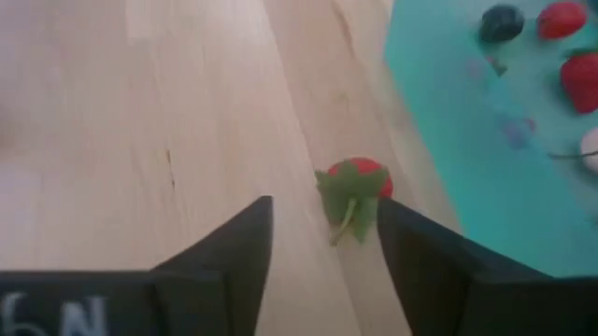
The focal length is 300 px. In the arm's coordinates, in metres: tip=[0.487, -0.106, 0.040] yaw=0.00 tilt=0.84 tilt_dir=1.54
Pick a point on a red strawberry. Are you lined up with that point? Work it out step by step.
Red strawberry: at (580, 66)
Where the gripper would land if lowered vertically: (317, 248)
Gap right in the image ≈ 0.155 m
Gap up in the image ≈ 0.101 m
Image right, in the arm's axes = (cos(yaw), sin(yaw)) = (cos(0.00), sin(0.00)) = (1.000, 0.000)
Image up, in the arm's axes = (-sin(yaw), cos(yaw)) = (0.000, 1.000)
Move = gap right * image right + gap up * image up = 0.155 * (1.000, 0.000) + 0.101 * (0.000, 1.000) = (0.155, 0.101) m
Goal = tip + move = (0.487, -0.106) + (0.155, 0.101) = (0.642, -0.005) m
Distance to move = sqrt(0.155^2 + 0.101^2) = 0.185 m
Lined up (within 0.02 m)? 0.185 >= 0.02, so no
